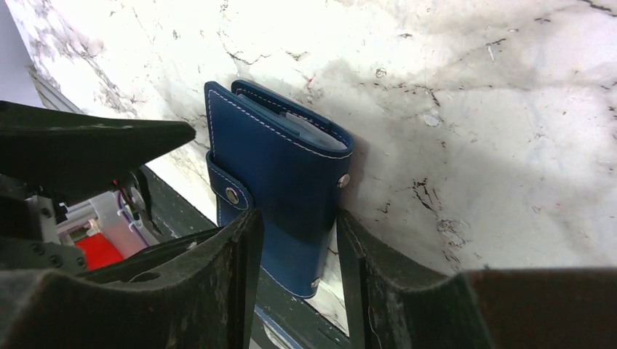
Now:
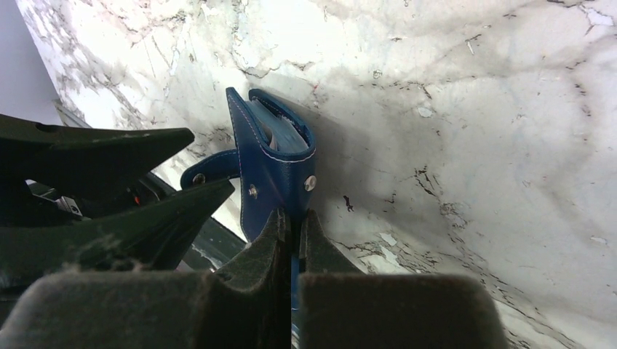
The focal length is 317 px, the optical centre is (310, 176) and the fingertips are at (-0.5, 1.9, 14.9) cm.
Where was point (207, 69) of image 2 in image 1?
[191, 49]
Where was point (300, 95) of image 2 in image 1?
[292, 88]
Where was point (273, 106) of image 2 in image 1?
[270, 101]
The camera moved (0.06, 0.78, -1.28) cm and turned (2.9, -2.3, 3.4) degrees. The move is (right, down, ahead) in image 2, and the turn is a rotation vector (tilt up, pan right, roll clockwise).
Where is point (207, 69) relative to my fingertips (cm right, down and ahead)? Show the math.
Same point in image 1: (191, 49)
Lens distortion: small
Without the rotation = (191, 49) rotated by (-2.9, 2.3, -3.4) degrees = (201, 76)
Parallax in y = 76 - 69 = 7 px, too small to triangulate
Depth by eye ≈ 19.7 cm
Right of the camera = (x - centre x) × depth / focal length = (207 - 310) × 19.7 / 317 = -6.4 cm
Down from the camera = (y - centre y) × depth / focal length = (69 - 176) × 19.7 / 317 = -6.6 cm
Offset = (right, down, depth) - fingertips = (-6.4, -6.6, 19.7) - (-0.5, 1.9, 14.9) = (-5.9, -8.5, 4.8) cm
Would closing now pinch that exact spot? no
